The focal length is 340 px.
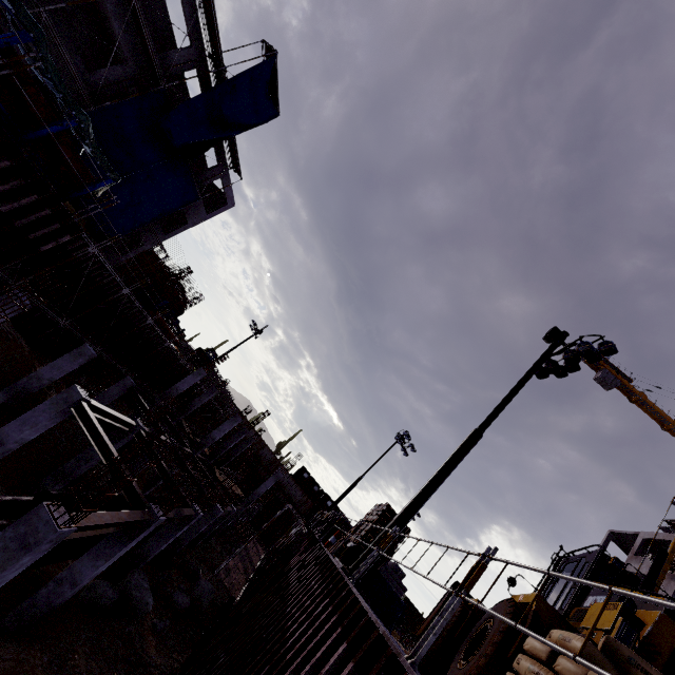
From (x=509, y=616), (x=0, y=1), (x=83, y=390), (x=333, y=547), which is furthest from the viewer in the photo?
(x=333, y=547)

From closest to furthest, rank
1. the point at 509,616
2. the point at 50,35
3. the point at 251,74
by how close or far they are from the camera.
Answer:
the point at 509,616
the point at 50,35
the point at 251,74

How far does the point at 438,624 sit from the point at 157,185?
2730 centimetres

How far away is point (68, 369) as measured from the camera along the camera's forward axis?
675 inches

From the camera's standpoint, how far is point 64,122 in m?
8.83

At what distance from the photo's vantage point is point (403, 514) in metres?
9.45

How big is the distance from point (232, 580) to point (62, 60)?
26.8 meters

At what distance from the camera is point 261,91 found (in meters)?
23.0

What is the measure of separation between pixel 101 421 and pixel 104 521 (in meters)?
14.6

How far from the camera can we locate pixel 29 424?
36.2ft

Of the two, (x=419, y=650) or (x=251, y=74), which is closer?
(x=419, y=650)

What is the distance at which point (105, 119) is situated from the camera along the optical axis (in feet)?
60.4

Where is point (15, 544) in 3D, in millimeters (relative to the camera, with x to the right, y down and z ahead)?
(-5437, 3497, 5695)

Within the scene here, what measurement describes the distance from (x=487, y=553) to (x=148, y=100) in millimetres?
25343

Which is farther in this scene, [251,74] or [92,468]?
[251,74]

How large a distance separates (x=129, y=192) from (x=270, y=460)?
4453cm

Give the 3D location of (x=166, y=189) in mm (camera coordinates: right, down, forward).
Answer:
(-12076, -10441, 23781)

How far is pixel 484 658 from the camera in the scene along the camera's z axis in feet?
16.1

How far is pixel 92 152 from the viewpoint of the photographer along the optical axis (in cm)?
971

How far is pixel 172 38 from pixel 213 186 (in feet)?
36.8

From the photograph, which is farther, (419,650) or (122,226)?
(122,226)

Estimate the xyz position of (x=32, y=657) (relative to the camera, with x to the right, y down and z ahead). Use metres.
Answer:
(-7.44, 7.80, 8.23)

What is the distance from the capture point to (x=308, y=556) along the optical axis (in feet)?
35.2
